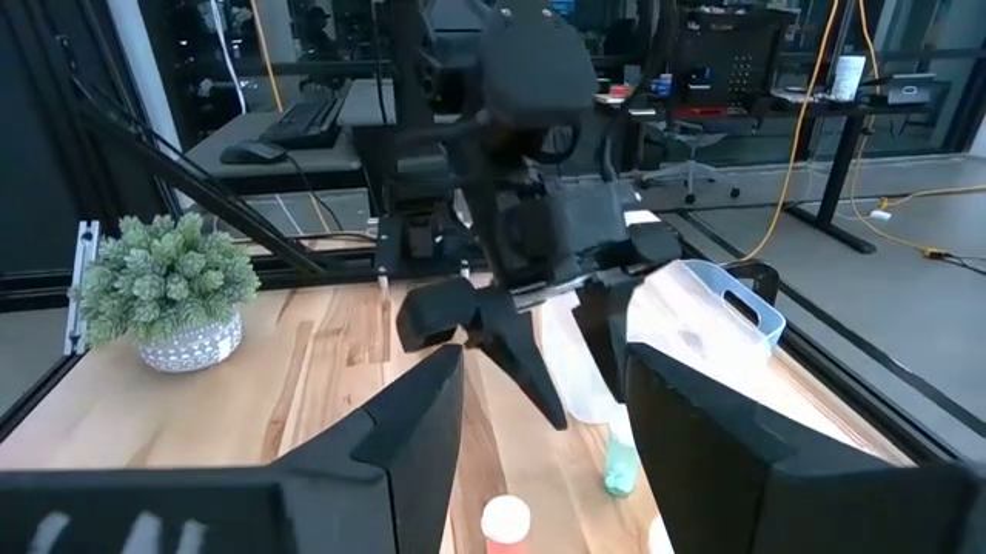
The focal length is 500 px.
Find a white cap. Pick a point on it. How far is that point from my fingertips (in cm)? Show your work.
Where the fingertips would meet: at (554, 361), depth ≈ 10.9 cm
White cap: at (504, 522), depth ≈ 25.9 cm
Forward = object depth - fingertip depth = 25.9 - 10.9 = 15.0 cm
Right of the fingertips ≈ -1.2 cm
Down from the fingertips ≈ 11.0 cm
Distance = √(forward² + right² + down²) = √(15.0² + (-1.2)² + 11.0²) = 18.6 cm
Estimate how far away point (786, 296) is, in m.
2.30
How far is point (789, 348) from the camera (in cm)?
50.6
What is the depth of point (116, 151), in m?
0.53
